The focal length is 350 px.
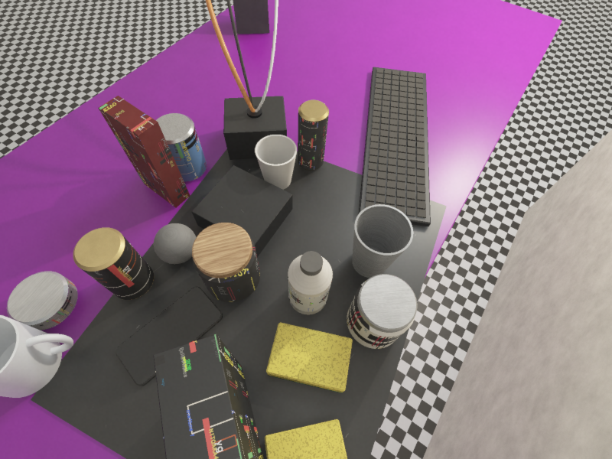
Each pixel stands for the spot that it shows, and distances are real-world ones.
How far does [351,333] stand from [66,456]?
410mm

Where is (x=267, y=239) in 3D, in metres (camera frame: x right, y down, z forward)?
(-0.067, 0.018, 0.601)

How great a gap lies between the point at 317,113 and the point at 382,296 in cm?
32.3

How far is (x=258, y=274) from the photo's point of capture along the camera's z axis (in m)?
0.549

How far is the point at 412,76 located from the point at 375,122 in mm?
189

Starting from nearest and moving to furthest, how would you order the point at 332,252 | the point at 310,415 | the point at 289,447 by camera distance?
the point at 289,447
the point at 310,415
the point at 332,252

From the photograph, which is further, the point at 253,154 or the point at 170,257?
the point at 253,154

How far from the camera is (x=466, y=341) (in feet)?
4.187

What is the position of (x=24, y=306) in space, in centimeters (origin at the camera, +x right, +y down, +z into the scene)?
(-41.4, 11.3, 51.0)

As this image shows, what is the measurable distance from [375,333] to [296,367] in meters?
0.122

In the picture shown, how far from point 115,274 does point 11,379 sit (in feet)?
0.555

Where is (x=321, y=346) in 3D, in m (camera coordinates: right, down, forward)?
(0.023, 0.169, 0.500)

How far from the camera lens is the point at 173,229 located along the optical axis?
1.787 feet

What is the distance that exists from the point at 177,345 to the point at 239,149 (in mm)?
373

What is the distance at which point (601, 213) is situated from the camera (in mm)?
890

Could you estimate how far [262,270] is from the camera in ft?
1.921

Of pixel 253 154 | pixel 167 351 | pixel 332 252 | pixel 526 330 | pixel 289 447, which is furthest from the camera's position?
pixel 526 330

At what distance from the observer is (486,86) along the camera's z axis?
0.849 m

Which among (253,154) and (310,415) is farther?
(253,154)

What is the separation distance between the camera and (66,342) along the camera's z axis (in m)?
0.468

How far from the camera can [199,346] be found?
0.334 m

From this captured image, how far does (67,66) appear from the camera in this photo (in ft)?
6.551
